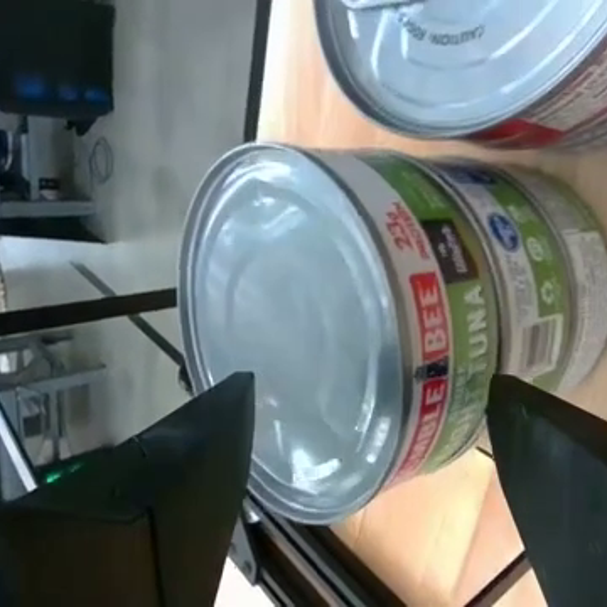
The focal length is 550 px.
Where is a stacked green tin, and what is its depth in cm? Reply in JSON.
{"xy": [452, 304], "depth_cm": 10.2}
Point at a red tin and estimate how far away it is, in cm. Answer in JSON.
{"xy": [537, 69], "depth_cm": 10.2}
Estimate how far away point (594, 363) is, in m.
0.16
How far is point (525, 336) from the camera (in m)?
0.12
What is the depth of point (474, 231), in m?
0.11
